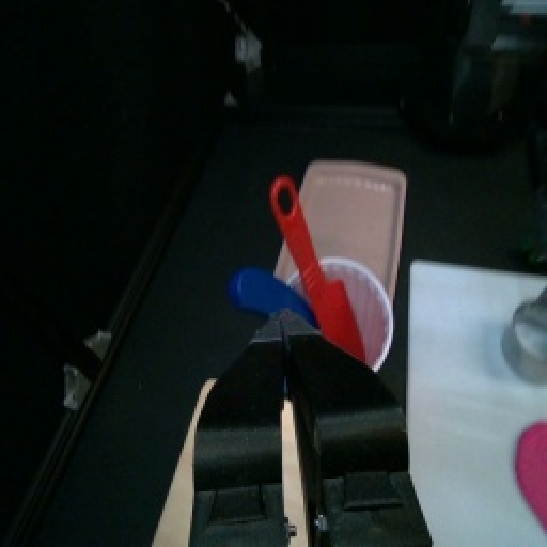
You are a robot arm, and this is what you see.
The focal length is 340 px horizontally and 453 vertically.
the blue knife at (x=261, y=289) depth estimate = 26.0 cm
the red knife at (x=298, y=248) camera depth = 28.1 cm
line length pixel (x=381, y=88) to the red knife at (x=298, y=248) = 43.6 cm
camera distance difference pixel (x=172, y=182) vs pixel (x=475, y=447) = 22.6 cm
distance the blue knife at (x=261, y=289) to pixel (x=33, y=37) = 29.2 cm
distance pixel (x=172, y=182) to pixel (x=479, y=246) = 44.5 cm
